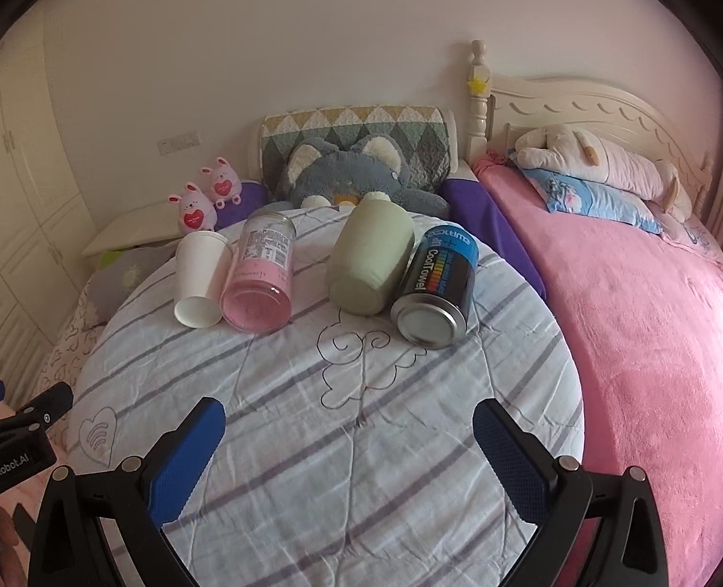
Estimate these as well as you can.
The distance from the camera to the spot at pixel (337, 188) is 87.5cm.
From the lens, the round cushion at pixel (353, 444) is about 19.5cm away.
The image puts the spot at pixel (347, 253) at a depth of 26.7cm.
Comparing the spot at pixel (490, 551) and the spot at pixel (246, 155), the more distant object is the spot at pixel (246, 155).
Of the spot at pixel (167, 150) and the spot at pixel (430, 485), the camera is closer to the spot at pixel (430, 485).
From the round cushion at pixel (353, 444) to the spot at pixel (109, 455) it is 23.5cm.
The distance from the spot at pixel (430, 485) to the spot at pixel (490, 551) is 6.8cm.
